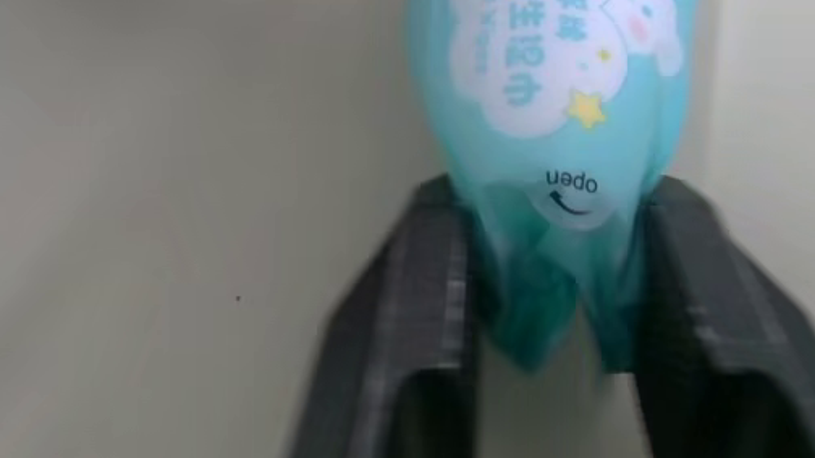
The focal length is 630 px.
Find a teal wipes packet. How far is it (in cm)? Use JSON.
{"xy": [553, 59], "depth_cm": 8.1}
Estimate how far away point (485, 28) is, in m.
0.08
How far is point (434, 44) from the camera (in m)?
0.09
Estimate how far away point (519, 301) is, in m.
0.08
